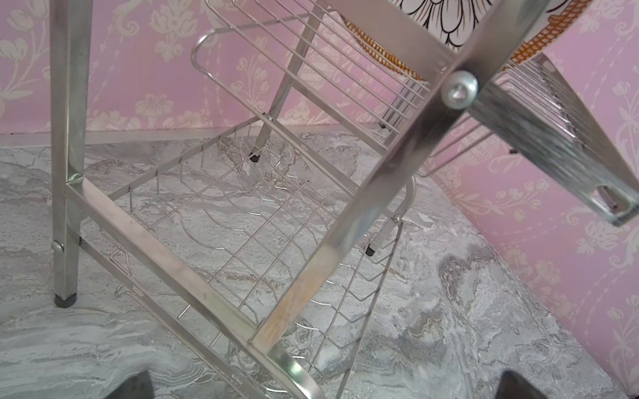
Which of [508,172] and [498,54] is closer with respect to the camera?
[498,54]

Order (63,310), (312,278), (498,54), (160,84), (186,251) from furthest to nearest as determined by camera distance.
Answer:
1. (160,84)
2. (186,251)
3. (63,310)
4. (312,278)
5. (498,54)

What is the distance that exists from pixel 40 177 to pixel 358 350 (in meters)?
0.40

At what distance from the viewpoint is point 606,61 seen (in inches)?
24.56

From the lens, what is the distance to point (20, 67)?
37.5cm

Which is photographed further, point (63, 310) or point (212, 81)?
point (212, 81)

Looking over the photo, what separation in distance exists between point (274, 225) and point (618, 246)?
2.109ft

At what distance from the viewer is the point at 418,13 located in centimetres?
29.3

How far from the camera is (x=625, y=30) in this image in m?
0.60

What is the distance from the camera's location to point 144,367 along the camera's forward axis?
316 millimetres

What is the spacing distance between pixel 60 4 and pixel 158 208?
294mm

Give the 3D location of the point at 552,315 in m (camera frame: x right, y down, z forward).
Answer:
(0.454, 0.211, 0.689)

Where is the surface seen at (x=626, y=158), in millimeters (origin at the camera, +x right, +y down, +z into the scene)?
(553, -70, 627)

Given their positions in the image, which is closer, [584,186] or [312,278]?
[584,186]

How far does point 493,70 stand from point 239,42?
467 millimetres

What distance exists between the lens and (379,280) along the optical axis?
52.5 cm

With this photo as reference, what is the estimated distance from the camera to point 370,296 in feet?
1.63

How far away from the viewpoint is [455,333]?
529 mm

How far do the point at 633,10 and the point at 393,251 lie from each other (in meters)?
0.57

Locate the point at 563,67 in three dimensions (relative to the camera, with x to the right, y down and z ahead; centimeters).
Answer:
(47.1, -23.8, 66.8)

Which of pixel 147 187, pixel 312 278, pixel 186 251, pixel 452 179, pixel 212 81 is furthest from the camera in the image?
pixel 452 179

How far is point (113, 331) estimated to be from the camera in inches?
12.70

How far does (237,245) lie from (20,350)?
217mm
